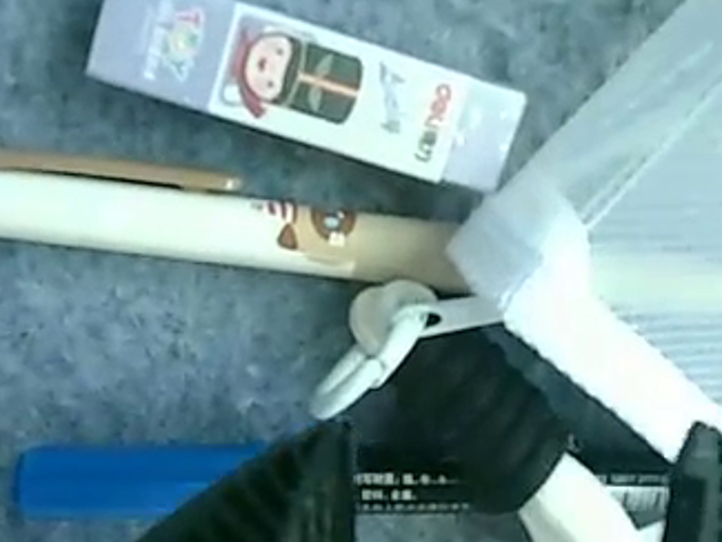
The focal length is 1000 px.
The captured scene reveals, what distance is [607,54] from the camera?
0.158m

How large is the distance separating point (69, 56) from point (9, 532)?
81 millimetres

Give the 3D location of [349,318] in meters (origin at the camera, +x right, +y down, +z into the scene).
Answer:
(-0.002, 0.008, 0.167)

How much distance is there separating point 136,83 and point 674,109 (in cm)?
8.4

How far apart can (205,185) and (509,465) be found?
6.4 centimetres

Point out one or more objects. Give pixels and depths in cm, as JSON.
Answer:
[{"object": "black pen", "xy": [414, 489], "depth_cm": 16.9}, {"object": "printed eraser", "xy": [305, 76], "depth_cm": 14.2}, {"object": "cream pen", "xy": [134, 209], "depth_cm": 15.4}, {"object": "blue pen", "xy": [121, 478], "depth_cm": 16.7}]

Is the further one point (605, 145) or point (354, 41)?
point (605, 145)

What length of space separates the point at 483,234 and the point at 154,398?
6.2 centimetres

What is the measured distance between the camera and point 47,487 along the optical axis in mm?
167

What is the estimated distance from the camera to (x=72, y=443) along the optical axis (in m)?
0.172

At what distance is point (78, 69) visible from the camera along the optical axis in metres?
0.157

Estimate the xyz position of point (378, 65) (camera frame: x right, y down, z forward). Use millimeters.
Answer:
(3, -29, 142)

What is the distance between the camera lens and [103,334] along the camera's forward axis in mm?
167

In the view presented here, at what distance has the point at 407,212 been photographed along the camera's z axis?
0.163m

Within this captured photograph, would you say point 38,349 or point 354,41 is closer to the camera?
point 354,41

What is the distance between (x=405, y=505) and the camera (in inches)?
6.65

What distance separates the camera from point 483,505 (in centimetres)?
16.4
